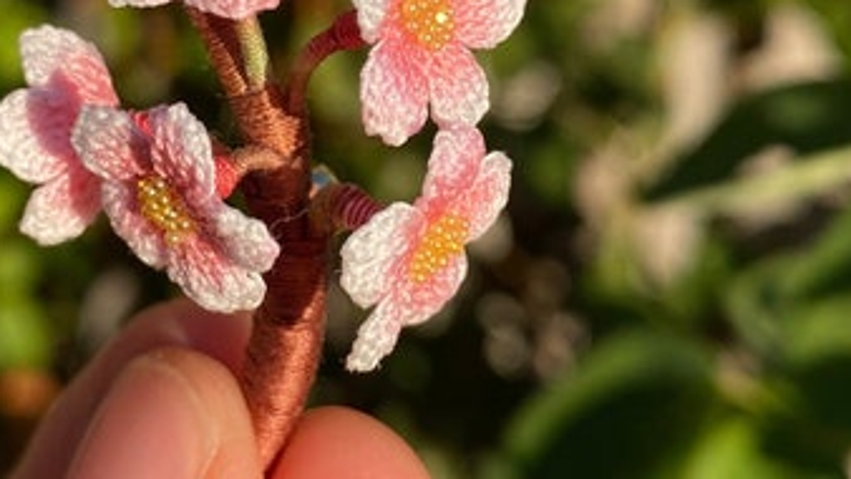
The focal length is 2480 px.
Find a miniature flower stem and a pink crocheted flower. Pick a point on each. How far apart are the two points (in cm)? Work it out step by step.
Miniature flower stem: pixel (298, 245), depth ≈ 16.6 cm
Pink crocheted flower: pixel (429, 21), depth ≈ 16.0 cm
Difference across the image ≈ 1.7 cm
Depth difference = 16.6 - 16.0 = 0.6 cm
Distance = sqrt(difference across the image^2 + depth difference^2) = sqrt(1.7^2 + 0.6^2) = 1.8 cm
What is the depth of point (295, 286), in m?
0.168
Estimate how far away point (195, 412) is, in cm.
18.7
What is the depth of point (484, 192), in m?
0.162
